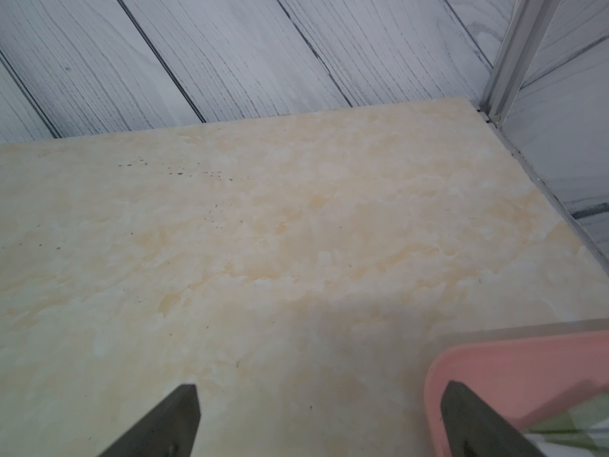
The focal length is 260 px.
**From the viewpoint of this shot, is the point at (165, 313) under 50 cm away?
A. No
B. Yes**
B. Yes

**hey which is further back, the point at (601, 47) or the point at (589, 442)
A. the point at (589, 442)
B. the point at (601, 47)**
B. the point at (601, 47)

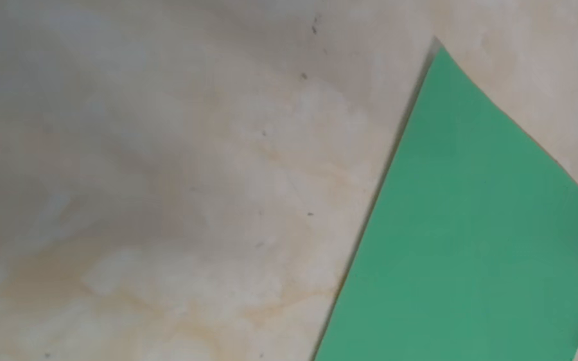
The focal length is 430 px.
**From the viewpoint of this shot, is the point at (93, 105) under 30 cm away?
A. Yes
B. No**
A. Yes

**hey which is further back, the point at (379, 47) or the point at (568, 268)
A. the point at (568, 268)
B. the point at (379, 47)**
A. the point at (568, 268)

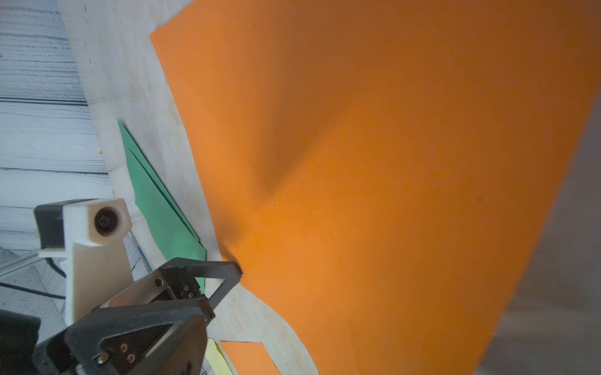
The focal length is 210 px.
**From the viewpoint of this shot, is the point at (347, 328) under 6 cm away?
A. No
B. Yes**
A. No

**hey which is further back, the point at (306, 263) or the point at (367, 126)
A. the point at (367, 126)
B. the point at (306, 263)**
B. the point at (306, 263)

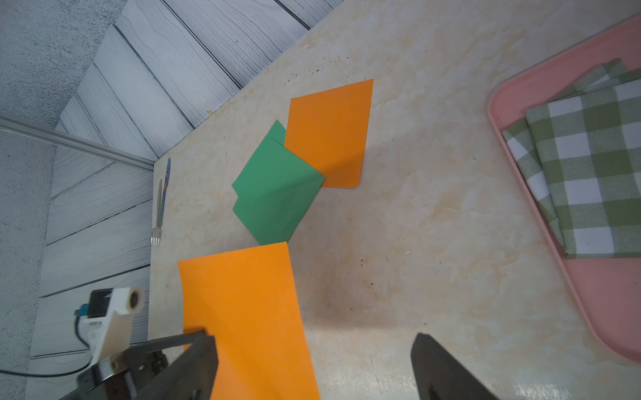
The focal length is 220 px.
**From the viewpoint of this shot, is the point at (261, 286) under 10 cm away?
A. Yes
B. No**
B. No

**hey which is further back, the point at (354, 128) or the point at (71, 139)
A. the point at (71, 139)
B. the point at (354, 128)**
A. the point at (71, 139)

